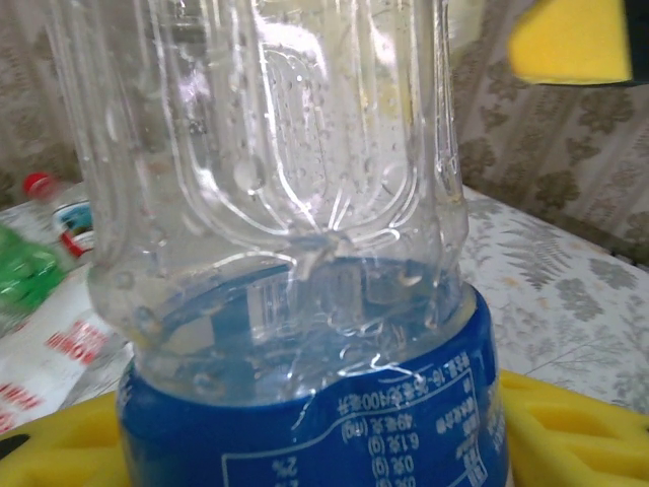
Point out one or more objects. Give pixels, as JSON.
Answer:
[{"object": "clear bottle", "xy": [285, 203]}]

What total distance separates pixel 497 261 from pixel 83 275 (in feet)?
1.558

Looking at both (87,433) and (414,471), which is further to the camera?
(87,433)

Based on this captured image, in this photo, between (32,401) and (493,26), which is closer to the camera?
(32,401)

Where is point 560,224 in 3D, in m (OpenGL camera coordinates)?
(0.394, 0.033, -0.664)

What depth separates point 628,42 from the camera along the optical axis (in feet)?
0.583

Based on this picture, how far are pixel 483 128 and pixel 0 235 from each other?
669mm

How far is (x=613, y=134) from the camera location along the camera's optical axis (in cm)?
55.5

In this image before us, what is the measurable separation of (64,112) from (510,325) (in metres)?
0.606

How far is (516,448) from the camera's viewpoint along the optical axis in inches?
2.77

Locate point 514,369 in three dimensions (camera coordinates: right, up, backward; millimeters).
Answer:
(190, -128, -399)

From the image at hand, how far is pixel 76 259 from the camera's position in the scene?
398mm

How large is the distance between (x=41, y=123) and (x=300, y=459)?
59.5 cm

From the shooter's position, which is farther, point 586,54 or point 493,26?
point 493,26

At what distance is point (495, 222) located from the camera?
58.7cm

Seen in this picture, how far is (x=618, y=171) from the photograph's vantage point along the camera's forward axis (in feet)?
1.885

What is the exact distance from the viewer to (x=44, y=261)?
0.368 meters

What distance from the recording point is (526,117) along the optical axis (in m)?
0.612
